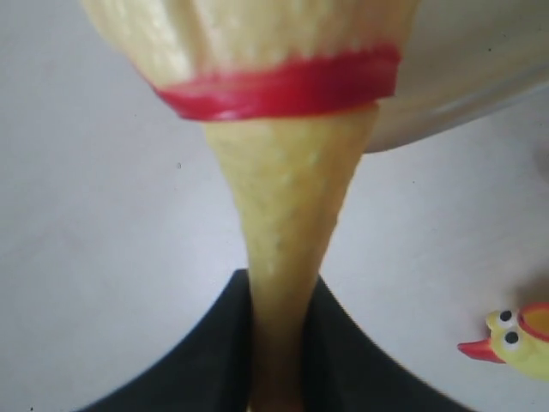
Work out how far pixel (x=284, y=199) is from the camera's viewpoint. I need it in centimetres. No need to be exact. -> It's 8 cm away.
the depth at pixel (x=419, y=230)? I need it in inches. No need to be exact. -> 10 in.
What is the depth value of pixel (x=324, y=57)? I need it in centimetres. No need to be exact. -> About 7 cm from the camera.
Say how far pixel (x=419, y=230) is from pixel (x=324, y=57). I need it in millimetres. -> I get 210 mm.
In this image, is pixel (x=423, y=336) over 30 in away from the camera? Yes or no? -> No
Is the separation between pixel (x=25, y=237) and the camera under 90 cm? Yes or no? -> Yes
